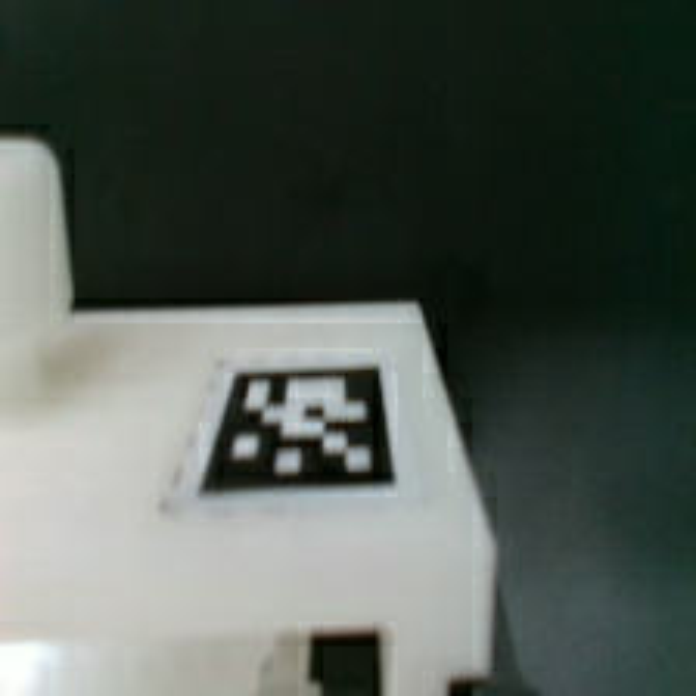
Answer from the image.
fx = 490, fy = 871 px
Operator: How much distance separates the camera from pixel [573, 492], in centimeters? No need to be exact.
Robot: 10 centimeters.
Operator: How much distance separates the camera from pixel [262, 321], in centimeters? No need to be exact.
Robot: 9 centimeters.
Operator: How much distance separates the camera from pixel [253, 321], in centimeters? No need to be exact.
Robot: 9 centimeters.
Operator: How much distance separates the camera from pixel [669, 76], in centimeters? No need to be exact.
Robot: 8 centimeters.
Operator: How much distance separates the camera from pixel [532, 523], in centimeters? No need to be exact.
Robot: 10 centimeters.
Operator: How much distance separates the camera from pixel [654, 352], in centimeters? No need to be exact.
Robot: 9 centimeters.
